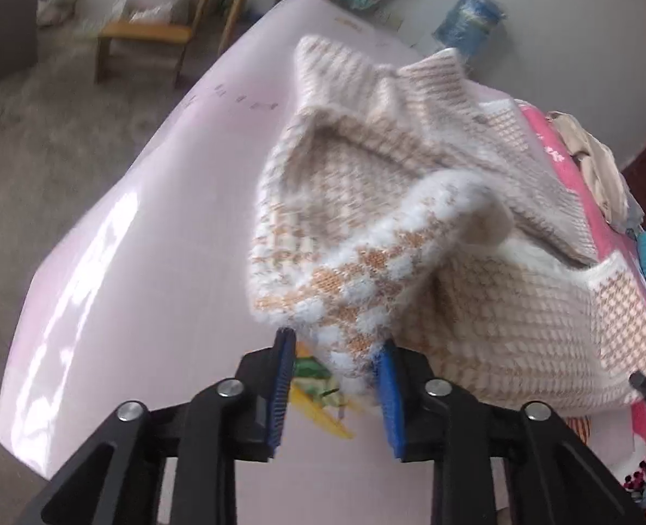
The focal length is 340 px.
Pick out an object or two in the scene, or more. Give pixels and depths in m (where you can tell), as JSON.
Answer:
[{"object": "bed", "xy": [156, 245], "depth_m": 0.170}, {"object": "sweater", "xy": [510, 278]}]

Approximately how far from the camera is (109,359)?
13.5 cm

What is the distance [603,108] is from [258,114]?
9.228 ft

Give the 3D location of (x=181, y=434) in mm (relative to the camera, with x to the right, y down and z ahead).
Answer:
(-34, 42, 69)

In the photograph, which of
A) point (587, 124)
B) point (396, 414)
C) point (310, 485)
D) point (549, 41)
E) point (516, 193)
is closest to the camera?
point (396, 414)

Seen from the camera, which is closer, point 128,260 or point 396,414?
point 396,414

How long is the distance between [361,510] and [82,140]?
975mm

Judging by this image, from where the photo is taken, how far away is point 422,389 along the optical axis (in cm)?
7.9

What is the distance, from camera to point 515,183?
33.0 centimetres

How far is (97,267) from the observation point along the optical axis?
0.503 ft

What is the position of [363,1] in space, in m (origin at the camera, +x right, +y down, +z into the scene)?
(0.204, -1.363, 1.359)

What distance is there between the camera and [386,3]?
4.629 feet

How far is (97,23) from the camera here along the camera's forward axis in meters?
0.91

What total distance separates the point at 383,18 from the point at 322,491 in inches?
79.81

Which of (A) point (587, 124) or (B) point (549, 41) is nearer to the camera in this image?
(B) point (549, 41)

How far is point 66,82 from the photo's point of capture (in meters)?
0.74

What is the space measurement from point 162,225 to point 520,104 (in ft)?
3.03

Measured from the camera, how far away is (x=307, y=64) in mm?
296
